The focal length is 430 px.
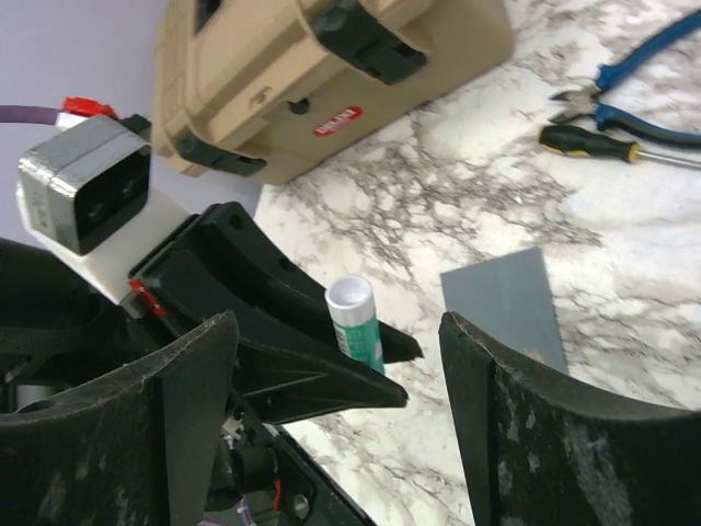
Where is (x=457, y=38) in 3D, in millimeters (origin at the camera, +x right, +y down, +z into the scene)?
(99, -217, 406)

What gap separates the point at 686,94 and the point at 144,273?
416 millimetres

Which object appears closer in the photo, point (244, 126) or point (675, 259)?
point (675, 259)

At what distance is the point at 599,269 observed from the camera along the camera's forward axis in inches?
14.56

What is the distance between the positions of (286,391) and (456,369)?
11.4cm

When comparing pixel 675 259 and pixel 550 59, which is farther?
pixel 550 59

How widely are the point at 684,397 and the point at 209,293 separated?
1.145ft

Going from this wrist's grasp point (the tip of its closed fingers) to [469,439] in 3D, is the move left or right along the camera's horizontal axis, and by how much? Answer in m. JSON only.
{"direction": "right", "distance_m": 0.036}

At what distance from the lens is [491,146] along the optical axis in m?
0.46

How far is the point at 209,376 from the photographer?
122mm

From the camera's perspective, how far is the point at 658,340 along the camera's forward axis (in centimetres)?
33.4

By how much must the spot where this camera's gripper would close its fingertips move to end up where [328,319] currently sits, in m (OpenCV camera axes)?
(-0.007, 0.006, 0.060)

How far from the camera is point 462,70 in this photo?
458 mm

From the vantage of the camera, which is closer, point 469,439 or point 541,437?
point 541,437

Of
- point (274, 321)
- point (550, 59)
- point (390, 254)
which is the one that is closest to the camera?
point (274, 321)

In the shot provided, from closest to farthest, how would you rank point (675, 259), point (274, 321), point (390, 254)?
point (274, 321) → point (675, 259) → point (390, 254)

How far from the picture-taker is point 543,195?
41.1cm

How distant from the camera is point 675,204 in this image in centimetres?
33.7

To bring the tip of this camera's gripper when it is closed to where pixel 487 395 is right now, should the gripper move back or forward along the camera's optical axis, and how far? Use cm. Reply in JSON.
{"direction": "back", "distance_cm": 5.4}

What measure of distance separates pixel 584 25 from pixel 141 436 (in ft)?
1.61

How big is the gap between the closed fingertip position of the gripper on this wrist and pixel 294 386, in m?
0.07

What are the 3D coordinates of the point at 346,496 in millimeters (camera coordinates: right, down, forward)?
(-9, 290, 536)

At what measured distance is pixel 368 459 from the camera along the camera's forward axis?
52.0 cm

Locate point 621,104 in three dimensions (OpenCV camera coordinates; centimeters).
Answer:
(23.5, -14.2, 37.3)

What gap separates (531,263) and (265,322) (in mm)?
304

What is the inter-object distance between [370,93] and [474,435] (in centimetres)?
44.1

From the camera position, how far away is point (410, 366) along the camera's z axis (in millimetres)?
495
